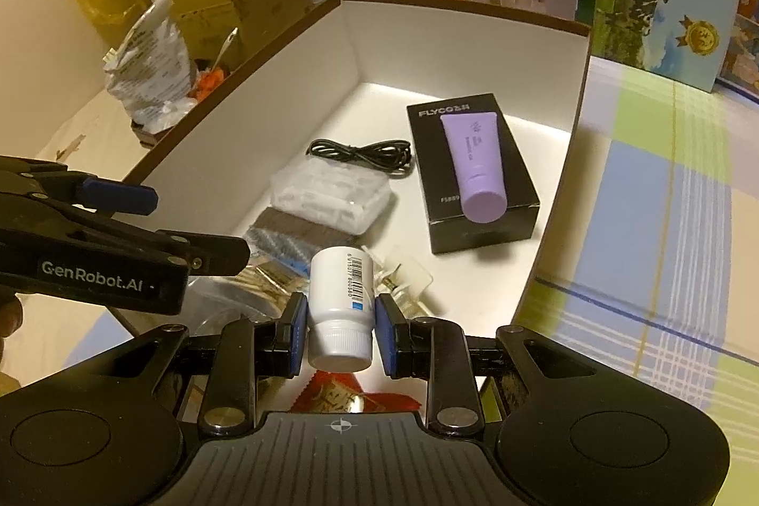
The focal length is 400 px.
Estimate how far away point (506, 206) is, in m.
0.22
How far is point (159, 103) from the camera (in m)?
0.94
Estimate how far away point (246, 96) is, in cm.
30.2
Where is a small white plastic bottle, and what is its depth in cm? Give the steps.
Location: (341, 301)
Edge pixels: (340, 246), (342, 372)
Span in the image = √((342 − 340)² + (372 − 246)²) = 126 px
Real span ≈ 4.4 cm
Depth = focal length × real span / span in the image = 400 × 4.4 / 126 = 14.0 cm
